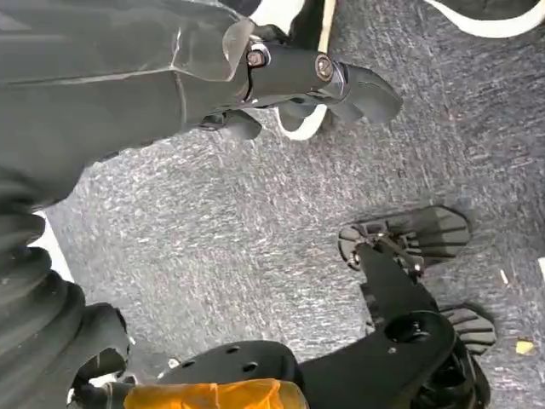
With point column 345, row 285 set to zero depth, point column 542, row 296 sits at -0.198 metres.
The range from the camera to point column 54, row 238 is 1.337 metres.
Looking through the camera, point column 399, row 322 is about 0.308 metres away.
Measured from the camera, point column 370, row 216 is 0.671 metres away.
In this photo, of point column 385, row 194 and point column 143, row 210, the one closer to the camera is point column 385, row 194.
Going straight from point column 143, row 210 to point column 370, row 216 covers 0.646 metres.
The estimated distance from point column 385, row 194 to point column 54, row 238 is 1.196 metres.
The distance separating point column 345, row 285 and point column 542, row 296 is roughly 0.346 metres.
